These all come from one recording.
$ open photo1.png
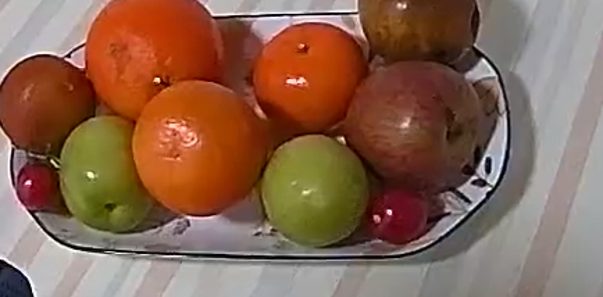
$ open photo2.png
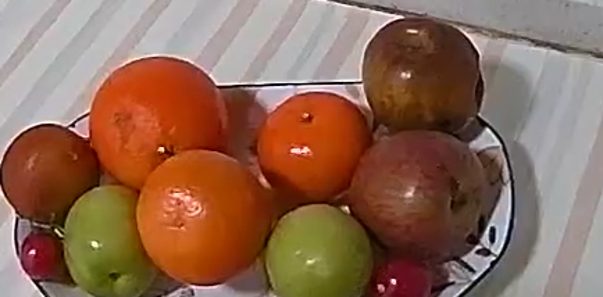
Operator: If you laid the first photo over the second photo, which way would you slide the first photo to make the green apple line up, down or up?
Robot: down
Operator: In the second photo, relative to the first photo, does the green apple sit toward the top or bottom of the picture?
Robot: bottom
